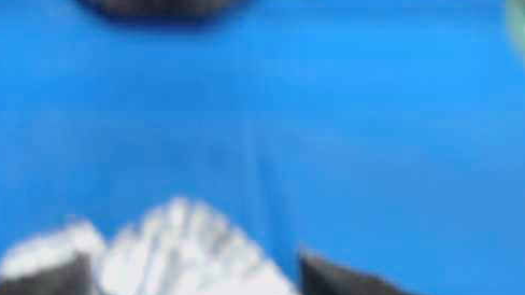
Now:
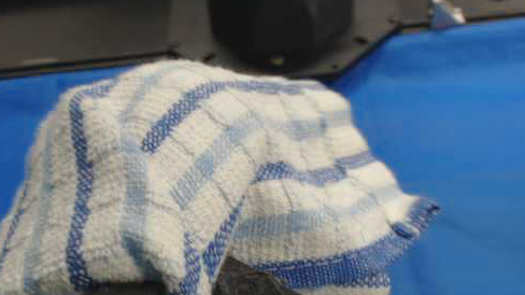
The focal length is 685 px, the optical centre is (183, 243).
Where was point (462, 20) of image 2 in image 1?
out of view
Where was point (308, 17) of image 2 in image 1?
out of view
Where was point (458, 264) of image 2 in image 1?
[311, 173]
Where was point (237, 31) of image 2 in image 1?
out of view
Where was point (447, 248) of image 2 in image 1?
[302, 159]
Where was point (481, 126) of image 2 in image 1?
[347, 63]
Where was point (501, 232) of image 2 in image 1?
[352, 151]
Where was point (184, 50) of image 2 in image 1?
out of view
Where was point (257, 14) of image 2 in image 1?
out of view
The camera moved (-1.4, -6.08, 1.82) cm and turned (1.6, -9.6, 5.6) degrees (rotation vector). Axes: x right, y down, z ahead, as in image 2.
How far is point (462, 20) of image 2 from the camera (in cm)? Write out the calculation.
Match in image 1: out of view, so can't triangulate
Estimated depth ≈ 57.7 cm
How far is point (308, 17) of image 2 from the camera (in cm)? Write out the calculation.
Match in image 1: out of view, so can't triangulate
Estimated depth ≈ 55.4 cm
